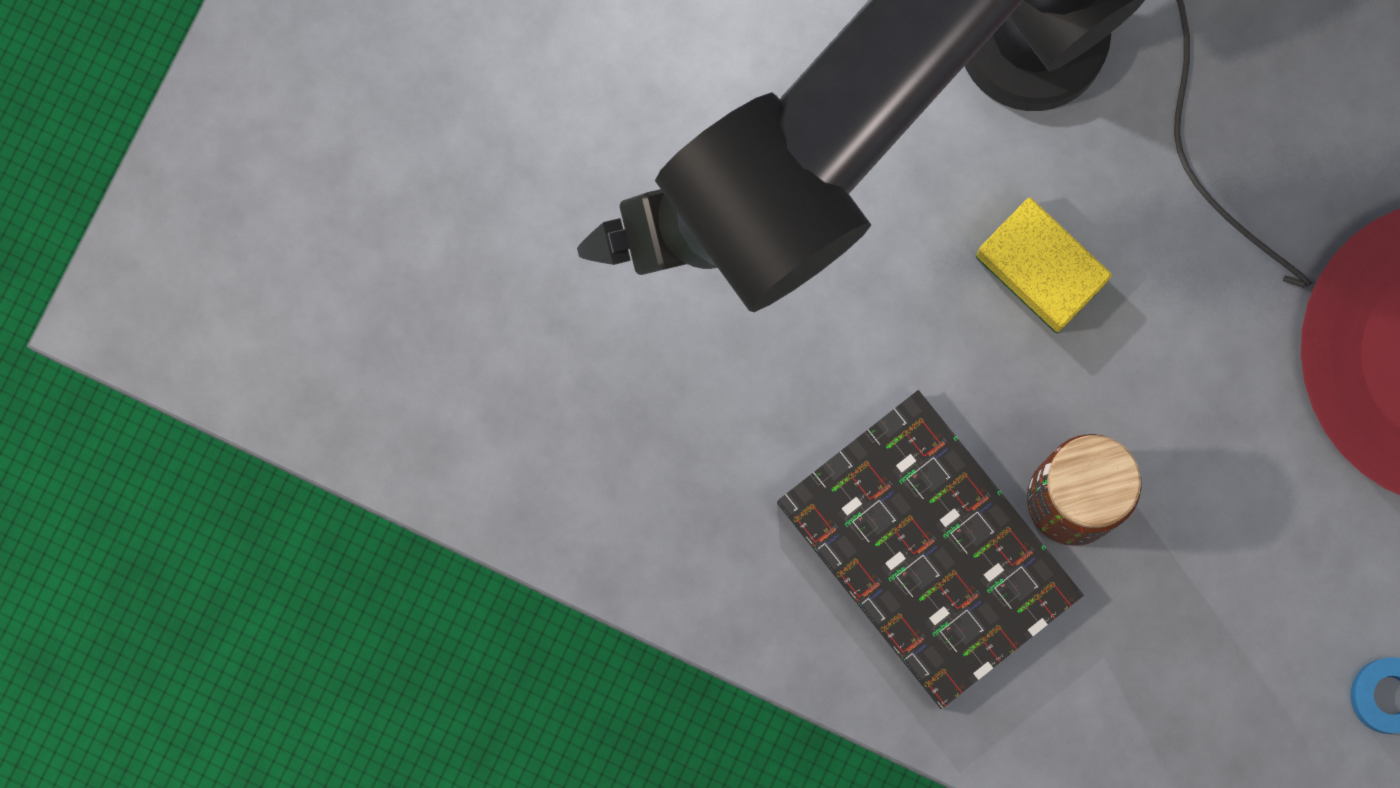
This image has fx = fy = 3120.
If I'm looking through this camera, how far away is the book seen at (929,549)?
Somewhere near 257 cm.

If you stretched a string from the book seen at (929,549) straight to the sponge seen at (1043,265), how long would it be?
Roughly 25 cm.

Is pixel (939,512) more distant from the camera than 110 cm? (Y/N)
Y

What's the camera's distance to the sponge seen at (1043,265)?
Maybe 259 cm.

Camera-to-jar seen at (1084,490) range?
Roughly 246 cm.

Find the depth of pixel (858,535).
The depth is 257 cm.

